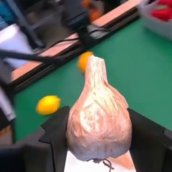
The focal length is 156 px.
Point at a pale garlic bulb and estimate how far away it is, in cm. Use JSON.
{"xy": [98, 120], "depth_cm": 8.4}
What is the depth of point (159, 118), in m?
0.34
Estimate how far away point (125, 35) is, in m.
0.58
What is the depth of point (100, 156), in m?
0.08
